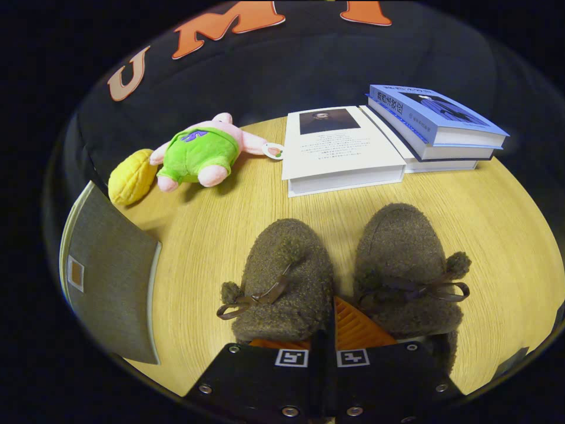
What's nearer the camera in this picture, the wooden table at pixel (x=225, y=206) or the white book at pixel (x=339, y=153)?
The white book

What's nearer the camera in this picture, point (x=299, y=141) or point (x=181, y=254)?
Point (x=181, y=254)

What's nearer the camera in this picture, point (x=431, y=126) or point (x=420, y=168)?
Point (x=431, y=126)

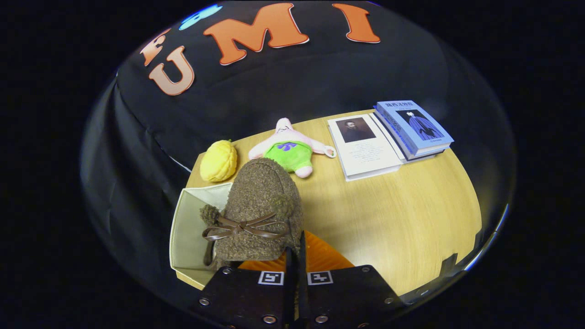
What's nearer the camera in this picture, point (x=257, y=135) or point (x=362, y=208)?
Point (x=362, y=208)

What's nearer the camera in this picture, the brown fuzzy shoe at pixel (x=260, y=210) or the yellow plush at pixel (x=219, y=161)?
The brown fuzzy shoe

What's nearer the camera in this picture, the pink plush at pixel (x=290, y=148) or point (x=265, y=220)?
Point (x=265, y=220)

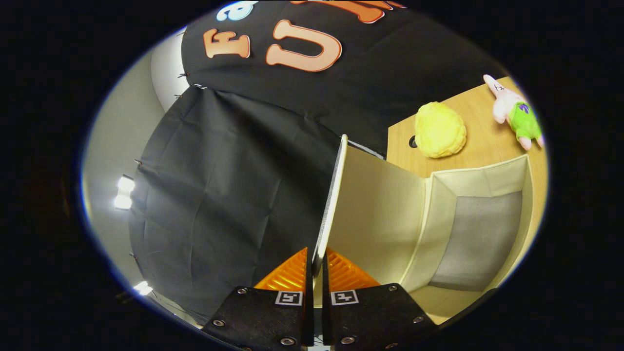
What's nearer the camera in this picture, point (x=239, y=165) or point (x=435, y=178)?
Point (x=435, y=178)

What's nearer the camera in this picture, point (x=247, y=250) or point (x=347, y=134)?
Point (x=247, y=250)

